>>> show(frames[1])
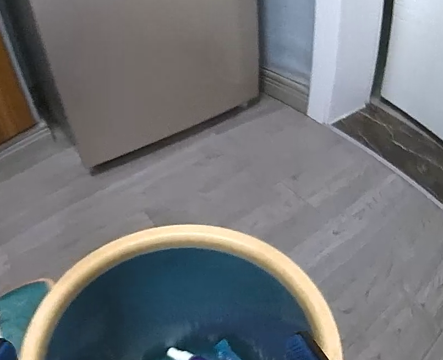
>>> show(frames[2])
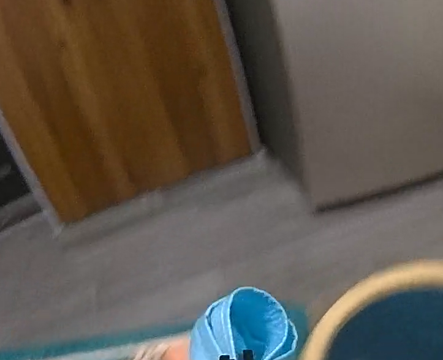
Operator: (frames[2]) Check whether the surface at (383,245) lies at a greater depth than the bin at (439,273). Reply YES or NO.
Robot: YES
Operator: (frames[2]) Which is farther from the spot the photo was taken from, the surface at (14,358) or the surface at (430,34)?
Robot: The surface at (430,34), by depth.
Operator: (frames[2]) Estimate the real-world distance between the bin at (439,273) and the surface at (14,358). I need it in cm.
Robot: Looks like 53.5 cm.
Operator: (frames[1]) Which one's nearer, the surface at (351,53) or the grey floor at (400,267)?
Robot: The closer one is the grey floor at (400,267).
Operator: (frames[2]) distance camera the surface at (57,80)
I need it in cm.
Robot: Depth: 84.0 cm.
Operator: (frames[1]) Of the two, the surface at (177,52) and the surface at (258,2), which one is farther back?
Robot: My answer is the surface at (258,2).
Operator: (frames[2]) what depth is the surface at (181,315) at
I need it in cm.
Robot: It's roughly 72.4 cm from the lens.
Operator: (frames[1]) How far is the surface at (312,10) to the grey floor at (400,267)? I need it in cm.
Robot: Close to 65.6 cm.
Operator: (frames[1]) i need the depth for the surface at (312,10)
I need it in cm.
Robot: 81.1 cm from the camera.
